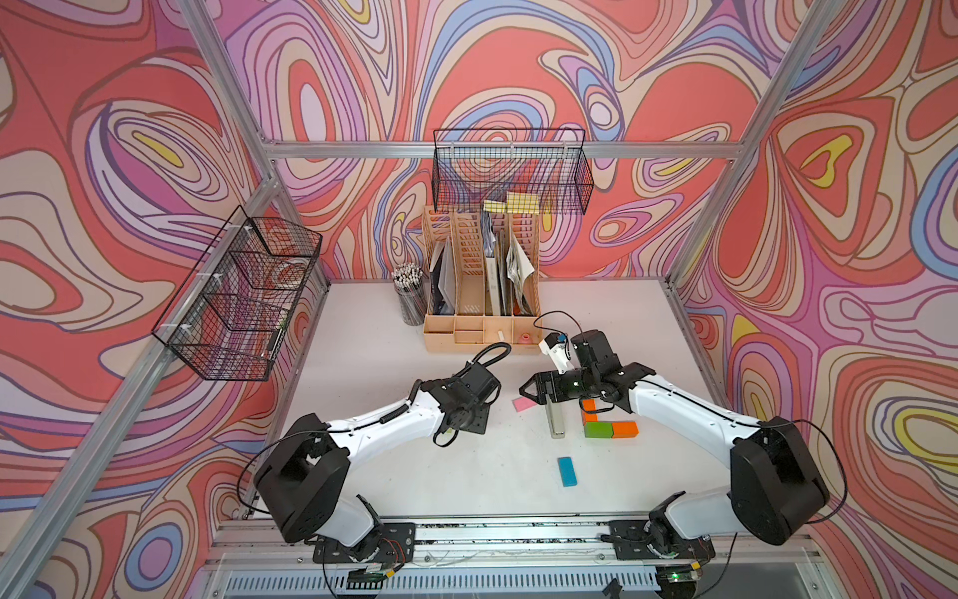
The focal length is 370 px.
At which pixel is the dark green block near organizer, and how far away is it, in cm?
(597, 430), 91.3 cm
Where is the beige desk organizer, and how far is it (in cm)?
(485, 266), 88.0 cm
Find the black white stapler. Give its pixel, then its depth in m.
(556, 414), 0.898 m
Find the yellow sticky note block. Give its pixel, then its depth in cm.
(515, 204), 84.4 cm
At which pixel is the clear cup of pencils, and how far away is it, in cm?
(410, 283), 97.7 cm
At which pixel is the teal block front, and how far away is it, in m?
(568, 474), 0.832 m
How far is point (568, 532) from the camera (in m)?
0.783
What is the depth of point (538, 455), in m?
0.874
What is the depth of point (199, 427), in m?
0.731
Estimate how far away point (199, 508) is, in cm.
72.3
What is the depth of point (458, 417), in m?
0.623
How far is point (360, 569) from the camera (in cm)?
71.9
